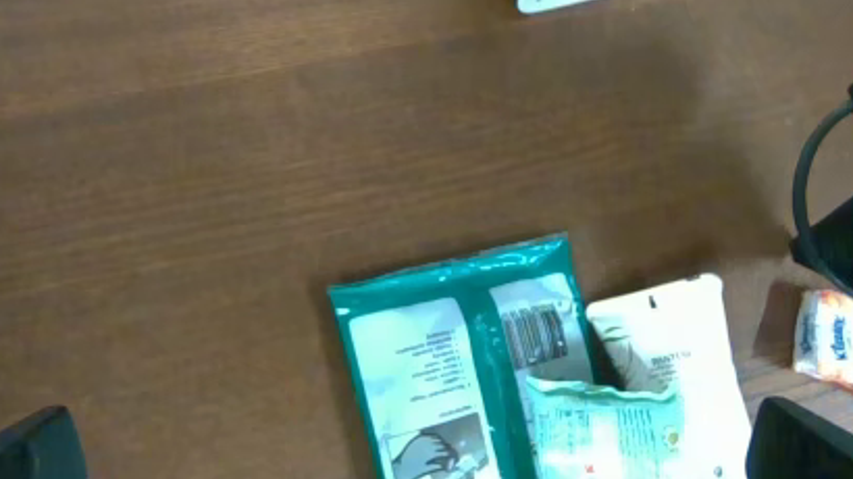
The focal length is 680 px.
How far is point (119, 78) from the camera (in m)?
0.384
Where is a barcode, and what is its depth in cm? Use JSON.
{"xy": [531, 325], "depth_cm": 37.5}
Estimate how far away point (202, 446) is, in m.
0.343
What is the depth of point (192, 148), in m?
0.382
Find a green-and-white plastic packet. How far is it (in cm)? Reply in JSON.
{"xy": [456, 325], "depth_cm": 36.3}
